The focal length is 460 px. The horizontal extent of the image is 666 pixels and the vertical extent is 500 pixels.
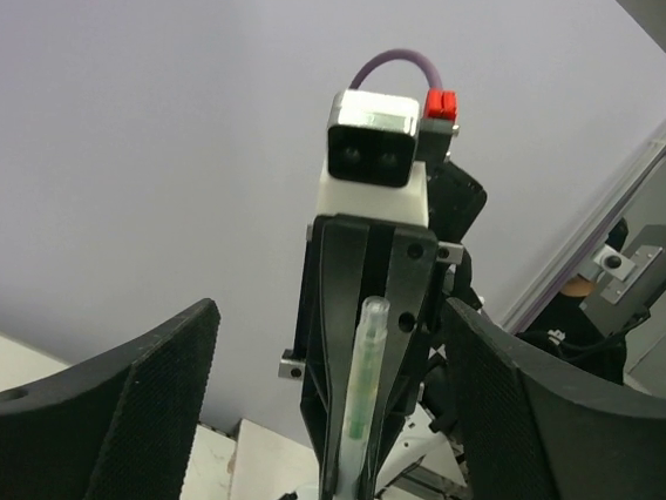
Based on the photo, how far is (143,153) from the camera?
0.690m

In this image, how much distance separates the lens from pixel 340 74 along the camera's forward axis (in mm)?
657

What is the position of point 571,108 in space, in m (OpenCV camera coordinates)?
(0.367, -0.217, 0.686)

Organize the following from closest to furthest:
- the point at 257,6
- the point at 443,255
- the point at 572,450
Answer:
1. the point at 572,450
2. the point at 443,255
3. the point at 257,6

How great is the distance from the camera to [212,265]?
2.485ft

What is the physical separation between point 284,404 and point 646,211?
2.242 m

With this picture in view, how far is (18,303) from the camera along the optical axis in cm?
75.5

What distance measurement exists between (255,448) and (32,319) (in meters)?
0.434

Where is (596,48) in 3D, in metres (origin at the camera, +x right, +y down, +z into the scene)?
(0.389, -0.297, 0.656)

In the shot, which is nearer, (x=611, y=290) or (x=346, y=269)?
(x=346, y=269)

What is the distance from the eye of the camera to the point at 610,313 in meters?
0.706

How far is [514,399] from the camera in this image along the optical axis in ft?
0.293

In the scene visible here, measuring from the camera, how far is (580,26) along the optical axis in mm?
644

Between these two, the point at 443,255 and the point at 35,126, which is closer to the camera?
the point at 443,255

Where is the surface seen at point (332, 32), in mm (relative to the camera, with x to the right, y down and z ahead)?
(-1, -303, 636)

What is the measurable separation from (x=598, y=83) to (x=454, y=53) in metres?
0.231

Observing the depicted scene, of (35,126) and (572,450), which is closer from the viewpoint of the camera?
(572,450)

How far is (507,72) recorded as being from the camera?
0.663 m

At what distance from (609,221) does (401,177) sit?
0.656m

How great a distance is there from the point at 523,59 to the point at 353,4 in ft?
0.851

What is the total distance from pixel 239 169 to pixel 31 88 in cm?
30.5

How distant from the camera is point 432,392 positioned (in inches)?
21.63

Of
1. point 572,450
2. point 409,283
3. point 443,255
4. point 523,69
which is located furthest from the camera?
point 523,69
